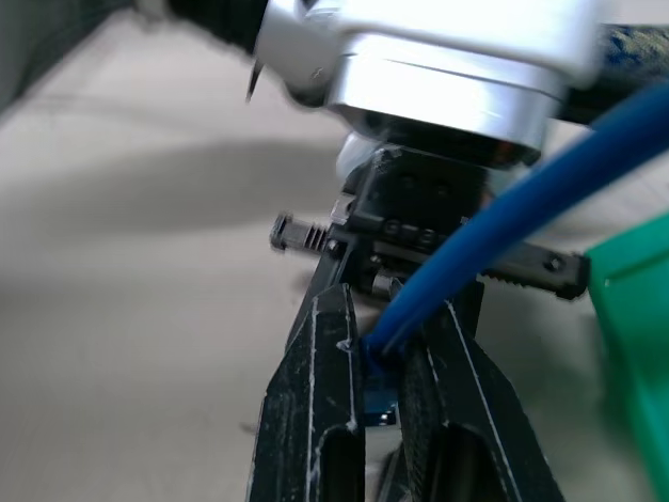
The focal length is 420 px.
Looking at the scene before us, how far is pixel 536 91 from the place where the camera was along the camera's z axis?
0.251 ft

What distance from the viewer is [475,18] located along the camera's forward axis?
74mm

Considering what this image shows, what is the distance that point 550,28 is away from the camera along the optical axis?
0.07m

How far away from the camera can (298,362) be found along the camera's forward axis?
6.7cm

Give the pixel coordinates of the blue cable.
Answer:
(496,214)

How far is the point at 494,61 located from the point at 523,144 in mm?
16

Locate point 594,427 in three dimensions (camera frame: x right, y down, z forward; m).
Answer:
(0.079, 0.053, 0.126)

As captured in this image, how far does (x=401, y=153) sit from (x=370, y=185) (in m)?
0.01

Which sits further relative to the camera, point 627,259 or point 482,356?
point 627,259

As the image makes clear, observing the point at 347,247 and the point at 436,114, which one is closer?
the point at 436,114

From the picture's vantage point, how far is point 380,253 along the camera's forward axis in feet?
0.39

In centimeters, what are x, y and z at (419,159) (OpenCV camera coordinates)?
(2.1, -2.3, 10.4)

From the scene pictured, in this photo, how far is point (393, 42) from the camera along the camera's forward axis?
78 millimetres

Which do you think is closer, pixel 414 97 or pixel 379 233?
pixel 414 97

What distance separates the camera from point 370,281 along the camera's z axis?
0.421 ft

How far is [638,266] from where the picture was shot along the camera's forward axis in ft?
0.42

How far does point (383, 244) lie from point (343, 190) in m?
0.03

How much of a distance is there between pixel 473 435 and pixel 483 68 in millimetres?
62
